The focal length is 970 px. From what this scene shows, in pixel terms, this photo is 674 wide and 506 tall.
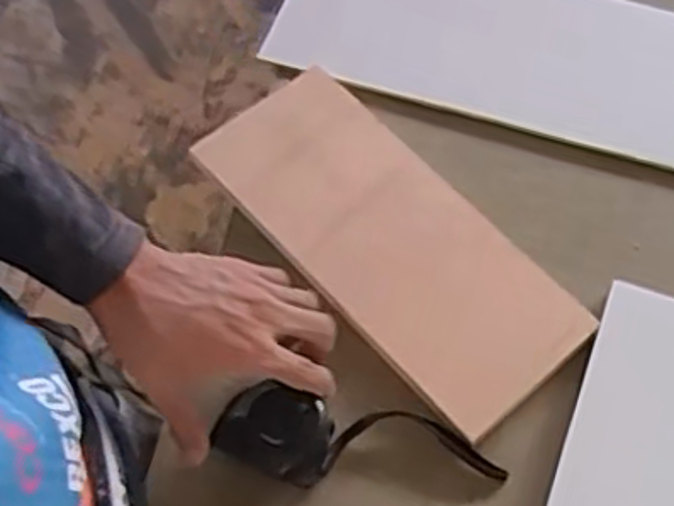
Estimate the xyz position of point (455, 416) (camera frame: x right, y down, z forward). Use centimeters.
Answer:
(7.9, 10.9, 63.9)

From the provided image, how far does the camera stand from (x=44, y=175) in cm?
53.9

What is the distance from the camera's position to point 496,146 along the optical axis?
2.480 feet

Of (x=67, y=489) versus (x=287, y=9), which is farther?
(x=287, y=9)

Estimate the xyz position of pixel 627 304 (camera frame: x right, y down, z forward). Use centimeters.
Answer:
(20.4, 3.6, 66.5)

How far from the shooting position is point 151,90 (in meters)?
1.765

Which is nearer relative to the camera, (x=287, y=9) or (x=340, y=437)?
(x=340, y=437)

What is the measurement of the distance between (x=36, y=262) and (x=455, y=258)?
0.282 m

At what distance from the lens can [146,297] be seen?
559mm

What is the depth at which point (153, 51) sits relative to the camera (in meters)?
1.801

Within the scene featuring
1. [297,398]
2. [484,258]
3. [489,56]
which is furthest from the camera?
[489,56]

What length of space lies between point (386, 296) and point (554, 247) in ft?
0.444

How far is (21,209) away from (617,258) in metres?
0.410

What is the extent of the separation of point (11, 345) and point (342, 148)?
30.2 centimetres

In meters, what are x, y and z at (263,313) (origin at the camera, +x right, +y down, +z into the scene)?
(-0.042, 0.036, 0.581)

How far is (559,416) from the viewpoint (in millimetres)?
636

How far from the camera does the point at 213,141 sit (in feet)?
2.410

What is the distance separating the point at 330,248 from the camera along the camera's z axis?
2.270ft

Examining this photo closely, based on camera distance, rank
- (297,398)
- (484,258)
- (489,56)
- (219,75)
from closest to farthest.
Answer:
1. (297,398)
2. (484,258)
3. (489,56)
4. (219,75)

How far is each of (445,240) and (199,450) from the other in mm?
223

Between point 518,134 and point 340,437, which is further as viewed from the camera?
point 518,134

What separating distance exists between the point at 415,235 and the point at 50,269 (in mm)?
255

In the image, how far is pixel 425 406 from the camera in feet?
2.116
